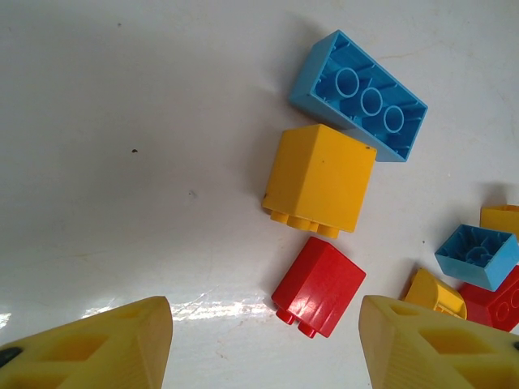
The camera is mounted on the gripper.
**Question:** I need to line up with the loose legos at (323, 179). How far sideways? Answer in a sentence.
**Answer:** The left/right gap between the gripper fingers and the loose legos at (323, 179) measures 2.4 cm right.

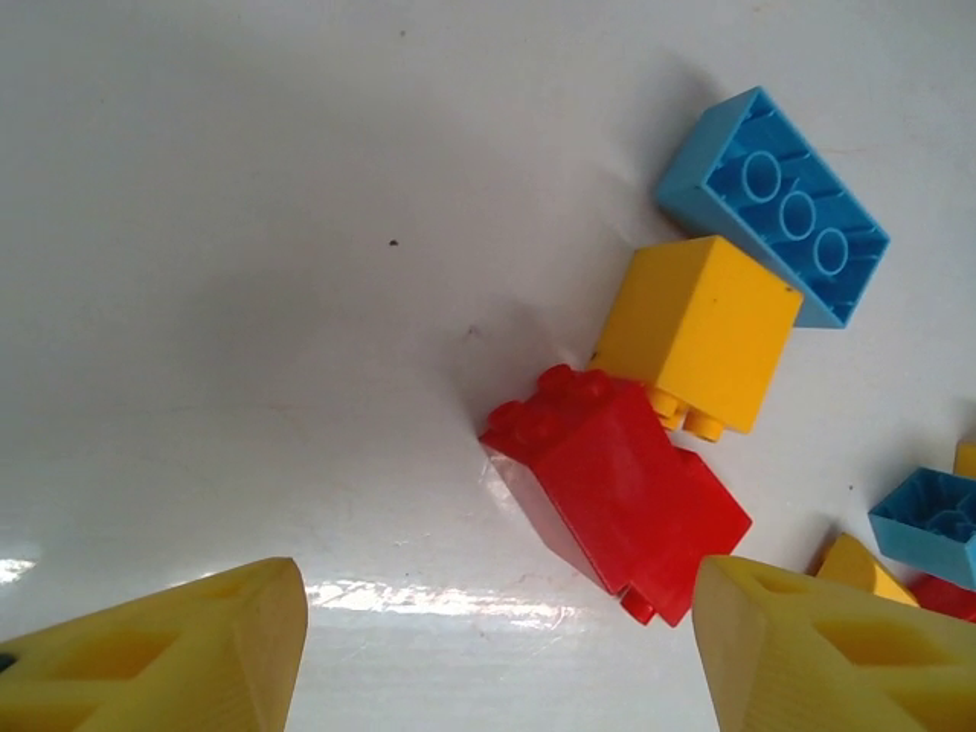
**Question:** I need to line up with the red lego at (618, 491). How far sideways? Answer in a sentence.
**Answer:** The left/right gap between the gripper fingers and the red lego at (618, 491) measures 2.7 cm right.

